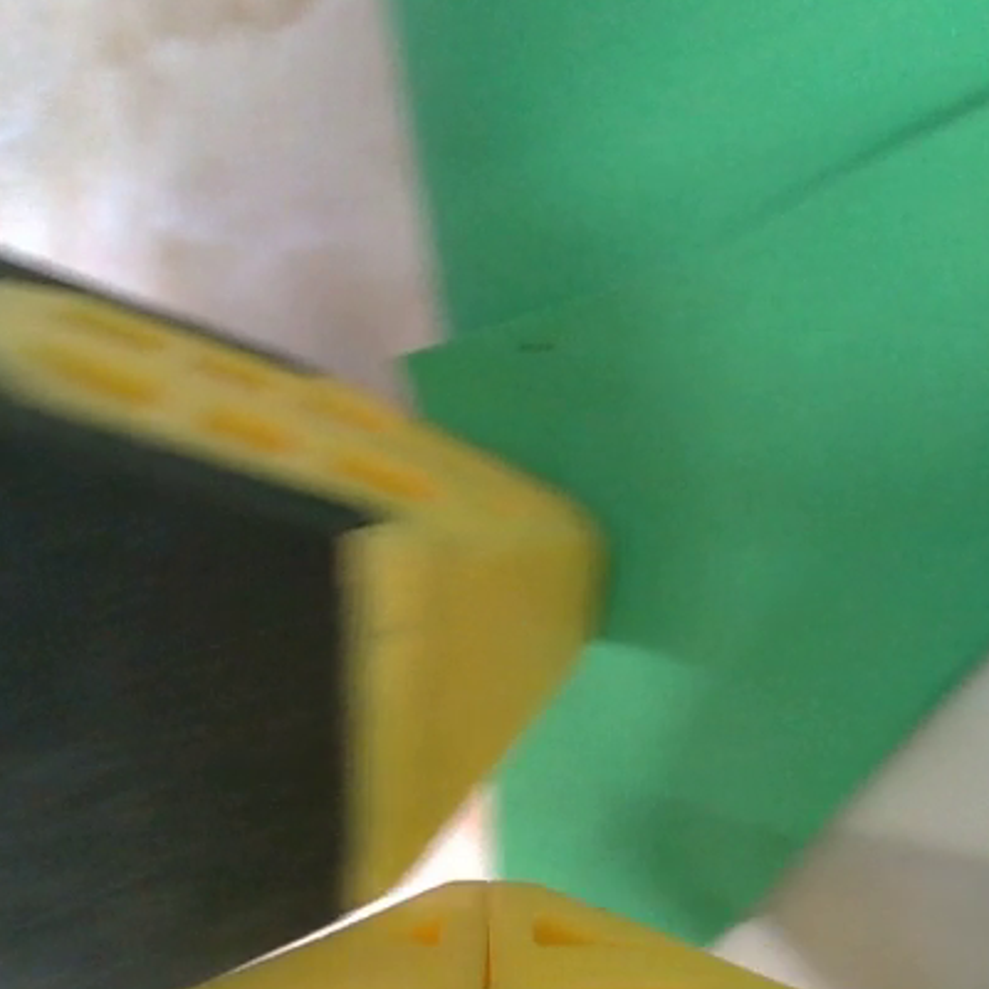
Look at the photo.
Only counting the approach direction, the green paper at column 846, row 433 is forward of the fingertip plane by 12mm.
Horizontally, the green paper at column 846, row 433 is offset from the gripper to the right.
